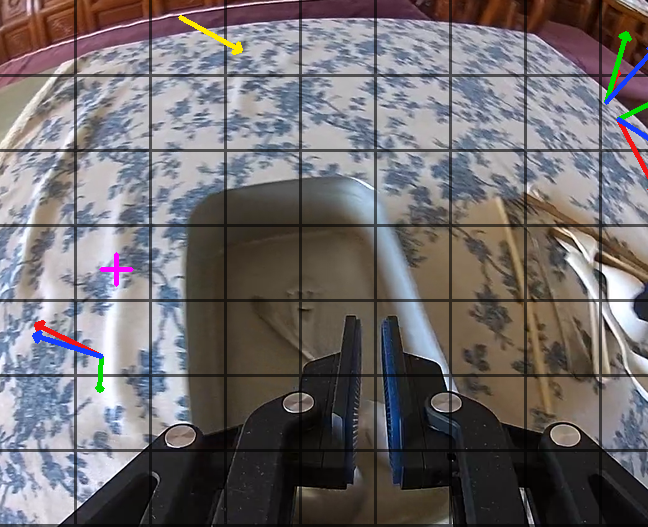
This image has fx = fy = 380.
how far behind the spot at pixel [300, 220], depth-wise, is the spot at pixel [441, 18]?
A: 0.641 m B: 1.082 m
A: 0.641 m

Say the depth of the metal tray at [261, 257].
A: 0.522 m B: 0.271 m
B: 0.271 m

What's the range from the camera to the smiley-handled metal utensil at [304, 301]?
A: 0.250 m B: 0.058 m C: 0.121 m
A: 0.250 m

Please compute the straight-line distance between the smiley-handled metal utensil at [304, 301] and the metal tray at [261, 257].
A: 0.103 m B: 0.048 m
B: 0.048 m

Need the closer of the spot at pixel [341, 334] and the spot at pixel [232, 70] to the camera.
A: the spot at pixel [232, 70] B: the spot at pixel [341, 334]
B: the spot at pixel [341, 334]

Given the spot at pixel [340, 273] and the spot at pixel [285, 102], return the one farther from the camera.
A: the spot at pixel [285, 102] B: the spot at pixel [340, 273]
A: the spot at pixel [285, 102]

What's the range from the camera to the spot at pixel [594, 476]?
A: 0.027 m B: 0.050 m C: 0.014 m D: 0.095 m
B: 0.050 m

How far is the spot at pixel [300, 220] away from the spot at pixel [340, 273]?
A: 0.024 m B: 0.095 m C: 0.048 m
C: 0.048 m

